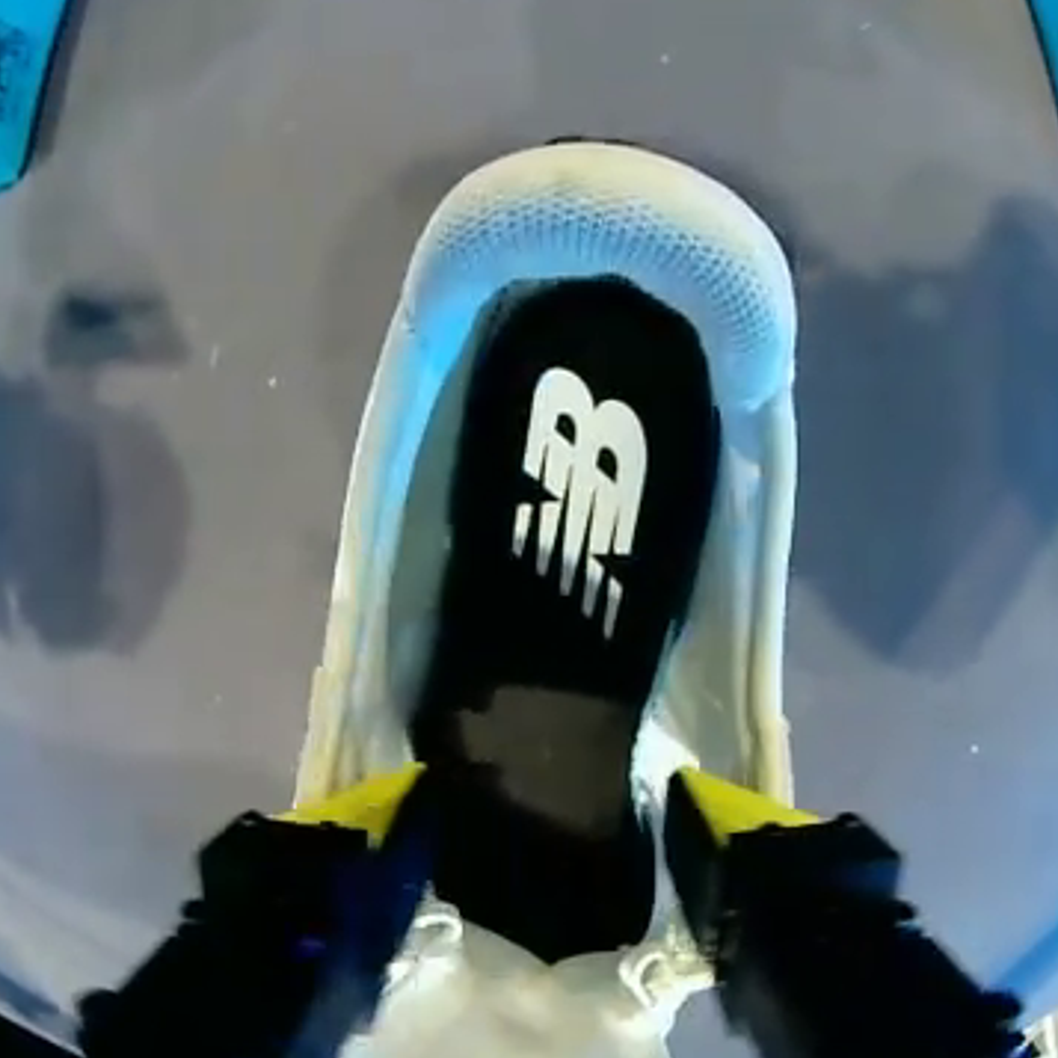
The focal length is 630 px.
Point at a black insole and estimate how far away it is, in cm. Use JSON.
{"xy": [591, 428], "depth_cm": 13.6}
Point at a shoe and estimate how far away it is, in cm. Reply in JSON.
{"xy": [558, 582], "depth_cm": 14.6}
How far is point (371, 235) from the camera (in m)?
0.159
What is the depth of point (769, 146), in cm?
15.4
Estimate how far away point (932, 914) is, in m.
0.243
